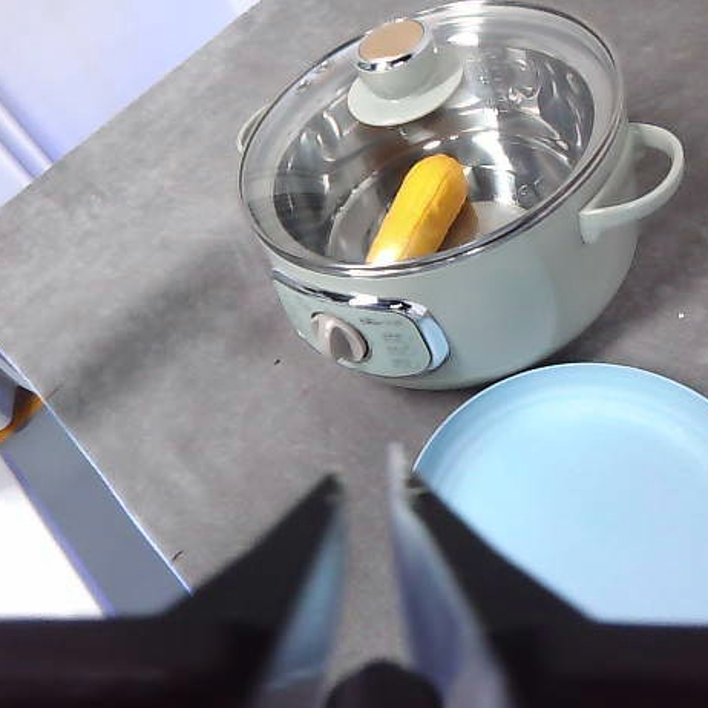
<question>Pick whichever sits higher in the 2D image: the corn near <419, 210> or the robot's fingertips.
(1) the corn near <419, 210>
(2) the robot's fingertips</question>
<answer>(1) the corn near <419, 210></answer>
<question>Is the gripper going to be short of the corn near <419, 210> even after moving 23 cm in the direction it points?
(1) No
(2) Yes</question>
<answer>(2) Yes</answer>
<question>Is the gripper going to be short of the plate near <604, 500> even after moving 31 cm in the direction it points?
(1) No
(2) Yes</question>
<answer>(1) No</answer>
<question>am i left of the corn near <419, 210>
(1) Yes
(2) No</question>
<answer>(1) Yes</answer>
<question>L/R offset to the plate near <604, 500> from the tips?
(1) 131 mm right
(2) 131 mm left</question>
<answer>(1) 131 mm right</answer>
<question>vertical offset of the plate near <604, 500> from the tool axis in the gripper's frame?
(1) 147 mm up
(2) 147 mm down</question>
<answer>(2) 147 mm down</answer>
